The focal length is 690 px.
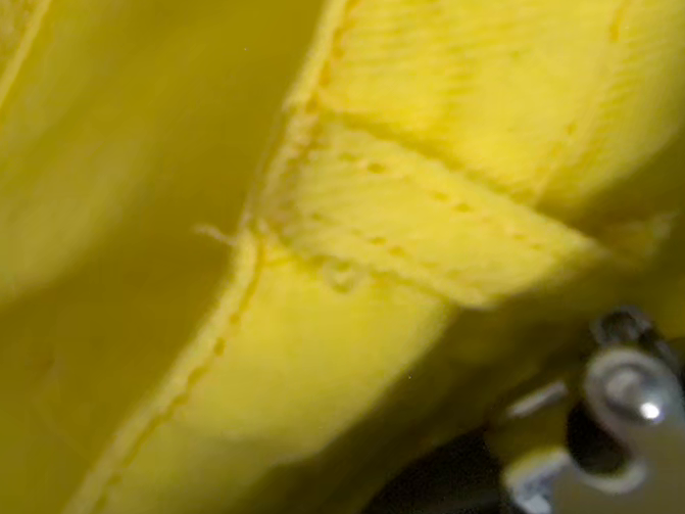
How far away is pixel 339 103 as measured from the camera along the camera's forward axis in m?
0.08

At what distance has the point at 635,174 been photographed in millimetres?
90

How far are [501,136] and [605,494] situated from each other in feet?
0.12

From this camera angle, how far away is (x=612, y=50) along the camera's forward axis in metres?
0.09

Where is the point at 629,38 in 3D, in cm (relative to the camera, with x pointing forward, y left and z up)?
(8.5, -3.0, 2.3)

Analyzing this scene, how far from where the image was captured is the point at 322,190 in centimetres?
7.6

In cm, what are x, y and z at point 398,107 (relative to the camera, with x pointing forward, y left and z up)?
(7.9, -0.5, 1.5)

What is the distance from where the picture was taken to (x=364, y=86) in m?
0.08

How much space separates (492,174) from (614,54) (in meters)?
0.02

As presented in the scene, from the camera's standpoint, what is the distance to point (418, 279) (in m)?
0.08

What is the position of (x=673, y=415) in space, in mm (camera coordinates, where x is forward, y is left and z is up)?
(81, -30, -14)

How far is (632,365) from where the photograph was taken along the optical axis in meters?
0.08

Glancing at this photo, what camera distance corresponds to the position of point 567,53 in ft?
0.27

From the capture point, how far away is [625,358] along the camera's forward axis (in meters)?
0.08
